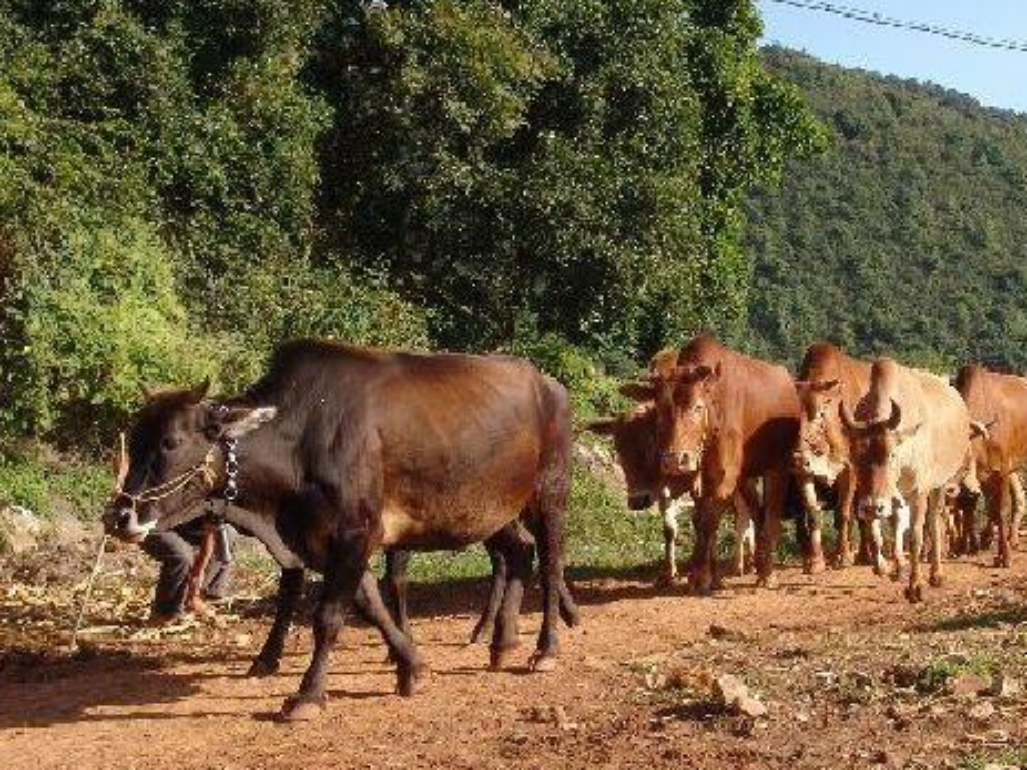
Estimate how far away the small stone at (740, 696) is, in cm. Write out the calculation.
Edge pixels: (715, 677), (765, 716)
Actual span ~ 34.4 cm
Apparent span = sqrt((765 - 715)**2 + (716 - 677)**2) = 63 px
Focal length ~ 1660 px
Depth = focal length * actual span / apparent span = 1660 * 34.4 / 63 = 906.4 cm
